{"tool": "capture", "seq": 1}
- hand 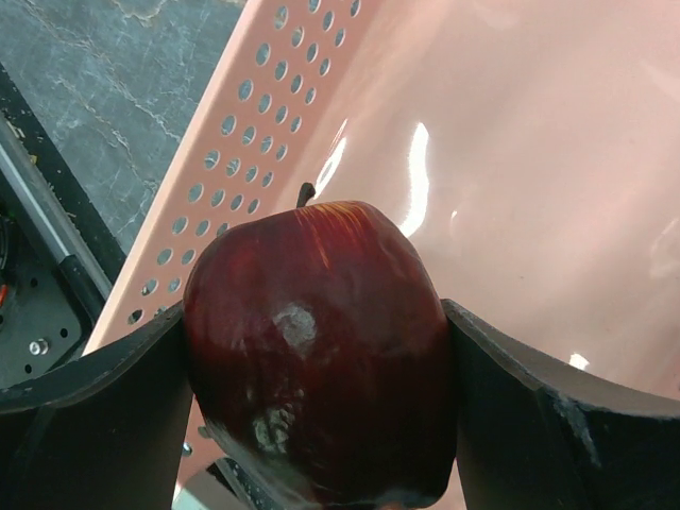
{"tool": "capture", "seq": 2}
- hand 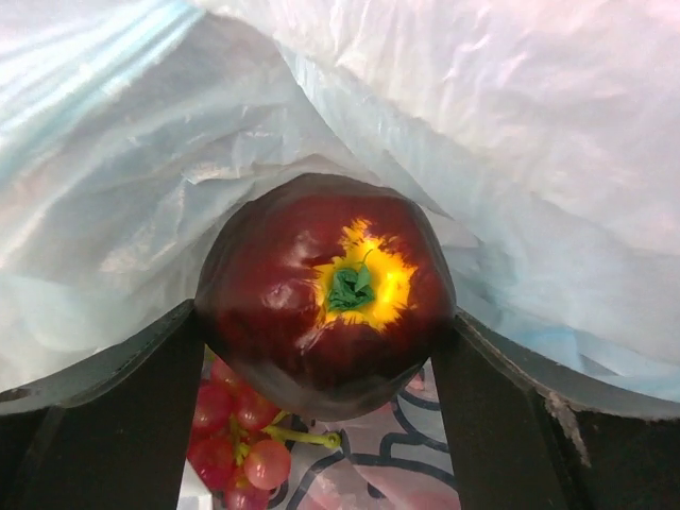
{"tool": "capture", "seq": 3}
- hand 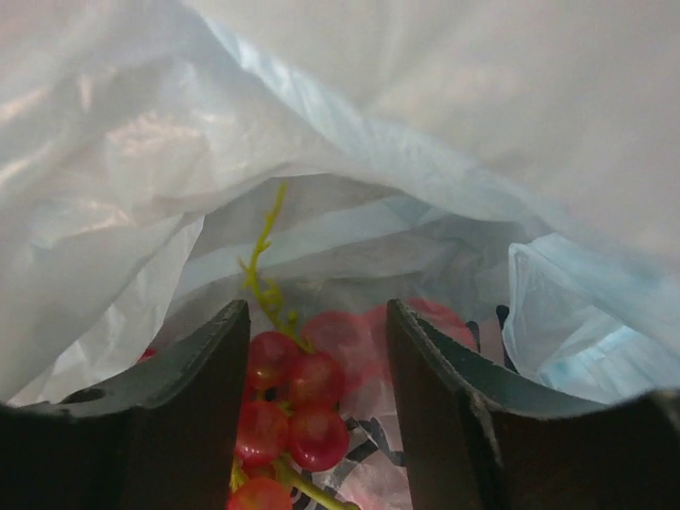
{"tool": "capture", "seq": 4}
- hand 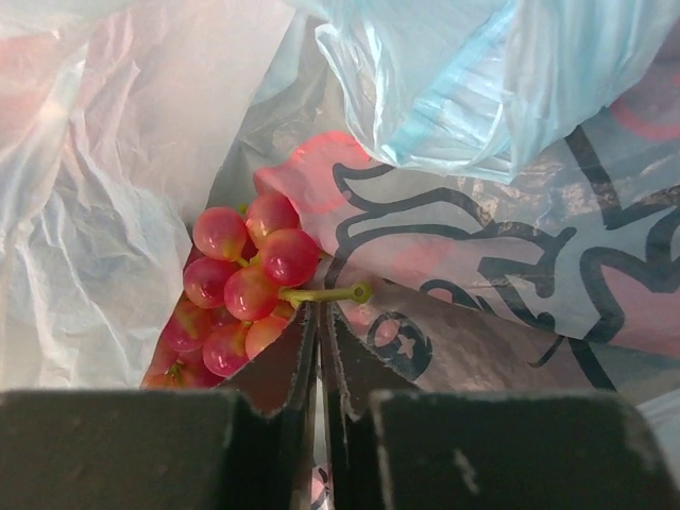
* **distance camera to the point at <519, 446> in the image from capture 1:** 0.085 m
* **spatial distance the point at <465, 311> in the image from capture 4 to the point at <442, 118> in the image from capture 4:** 0.054 m
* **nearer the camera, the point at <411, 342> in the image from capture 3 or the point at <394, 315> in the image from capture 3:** The point at <411, 342> in the image from capture 3
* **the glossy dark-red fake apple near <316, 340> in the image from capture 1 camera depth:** 0.095 m
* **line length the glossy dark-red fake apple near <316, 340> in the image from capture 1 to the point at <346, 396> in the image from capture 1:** 0.013 m
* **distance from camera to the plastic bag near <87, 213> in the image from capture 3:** 0.144 m
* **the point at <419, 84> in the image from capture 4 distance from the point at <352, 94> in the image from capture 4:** 0.019 m
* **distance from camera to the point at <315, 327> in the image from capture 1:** 0.096 m
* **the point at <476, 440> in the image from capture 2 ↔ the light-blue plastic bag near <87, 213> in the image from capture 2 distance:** 0.124 m
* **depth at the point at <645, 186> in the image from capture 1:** 0.195 m
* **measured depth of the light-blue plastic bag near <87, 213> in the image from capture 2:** 0.135 m
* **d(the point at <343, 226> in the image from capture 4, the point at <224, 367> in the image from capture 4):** 0.062 m
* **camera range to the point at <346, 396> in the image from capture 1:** 0.095 m
